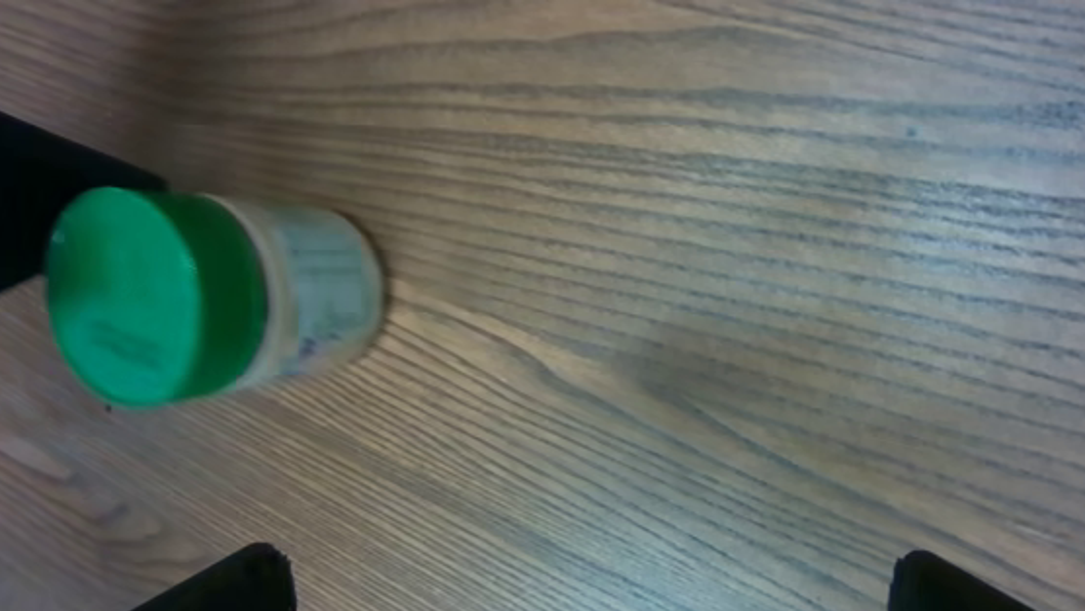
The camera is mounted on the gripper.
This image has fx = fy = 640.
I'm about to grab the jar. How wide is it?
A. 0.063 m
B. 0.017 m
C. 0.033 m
A.

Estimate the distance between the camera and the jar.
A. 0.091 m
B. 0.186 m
B.

